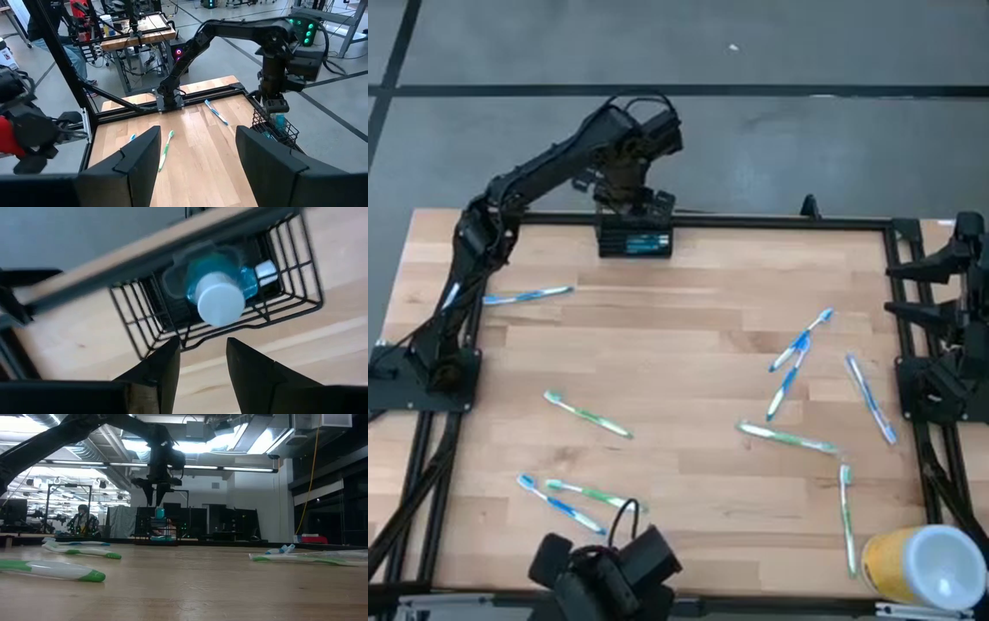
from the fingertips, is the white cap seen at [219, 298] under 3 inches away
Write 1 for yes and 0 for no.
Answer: 1
